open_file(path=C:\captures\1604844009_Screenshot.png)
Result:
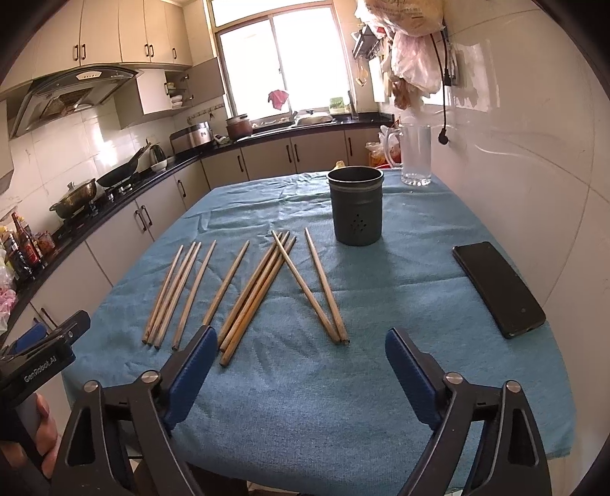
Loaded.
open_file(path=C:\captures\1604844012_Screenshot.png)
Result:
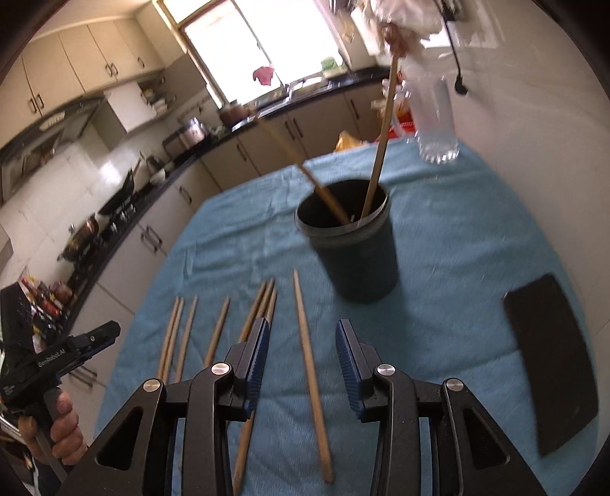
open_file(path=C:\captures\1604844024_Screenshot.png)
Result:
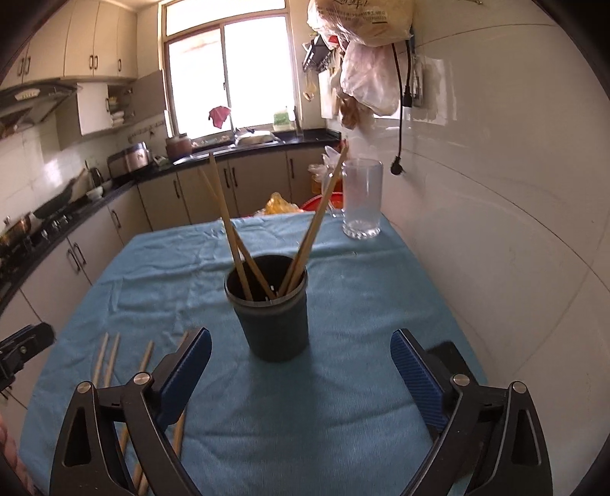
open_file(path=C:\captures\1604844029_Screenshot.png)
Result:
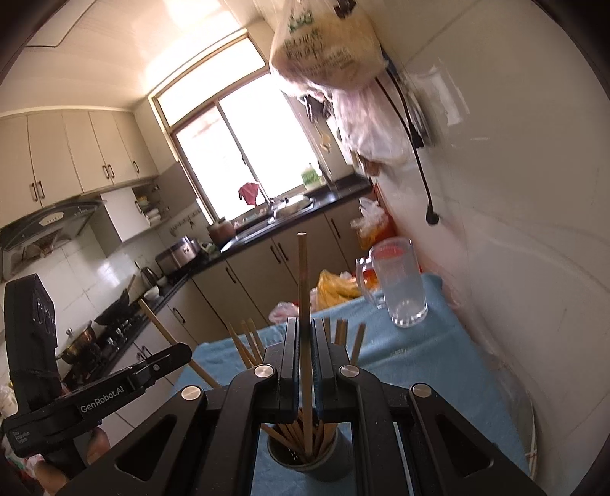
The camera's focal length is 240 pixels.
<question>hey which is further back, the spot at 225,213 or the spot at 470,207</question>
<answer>spot at 225,213</answer>
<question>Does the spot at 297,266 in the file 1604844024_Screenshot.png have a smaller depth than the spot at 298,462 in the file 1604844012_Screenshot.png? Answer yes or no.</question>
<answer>No.</answer>
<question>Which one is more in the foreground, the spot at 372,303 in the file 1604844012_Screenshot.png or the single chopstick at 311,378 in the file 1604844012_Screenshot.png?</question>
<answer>single chopstick at 311,378 in the file 1604844012_Screenshot.png</answer>
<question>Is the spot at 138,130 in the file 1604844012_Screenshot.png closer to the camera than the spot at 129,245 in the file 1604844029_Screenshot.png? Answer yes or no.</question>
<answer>Yes.</answer>
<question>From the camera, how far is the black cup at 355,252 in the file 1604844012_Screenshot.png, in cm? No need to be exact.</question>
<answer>17</answer>
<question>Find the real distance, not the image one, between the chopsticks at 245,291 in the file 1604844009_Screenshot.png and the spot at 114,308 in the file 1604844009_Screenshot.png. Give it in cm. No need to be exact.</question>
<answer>26</answer>
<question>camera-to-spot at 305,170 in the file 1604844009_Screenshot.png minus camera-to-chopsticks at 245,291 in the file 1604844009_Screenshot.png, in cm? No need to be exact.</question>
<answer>126</answer>
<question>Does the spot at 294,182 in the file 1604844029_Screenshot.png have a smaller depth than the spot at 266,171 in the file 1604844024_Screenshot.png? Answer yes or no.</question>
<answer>No.</answer>
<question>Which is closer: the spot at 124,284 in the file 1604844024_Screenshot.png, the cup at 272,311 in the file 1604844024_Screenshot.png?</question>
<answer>cup at 272,311 in the file 1604844024_Screenshot.png</answer>
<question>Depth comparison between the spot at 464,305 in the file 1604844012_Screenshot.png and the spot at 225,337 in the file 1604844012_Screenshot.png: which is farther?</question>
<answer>spot at 225,337 in the file 1604844012_Screenshot.png</answer>
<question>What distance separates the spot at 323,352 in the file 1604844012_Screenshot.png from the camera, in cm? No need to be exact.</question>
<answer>21</answer>
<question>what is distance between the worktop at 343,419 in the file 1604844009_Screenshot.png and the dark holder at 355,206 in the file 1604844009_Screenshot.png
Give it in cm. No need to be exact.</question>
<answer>25</answer>
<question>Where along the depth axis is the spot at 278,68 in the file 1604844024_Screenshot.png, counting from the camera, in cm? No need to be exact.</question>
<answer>143</answer>
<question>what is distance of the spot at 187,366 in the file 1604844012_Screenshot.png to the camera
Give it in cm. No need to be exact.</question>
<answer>26</answer>
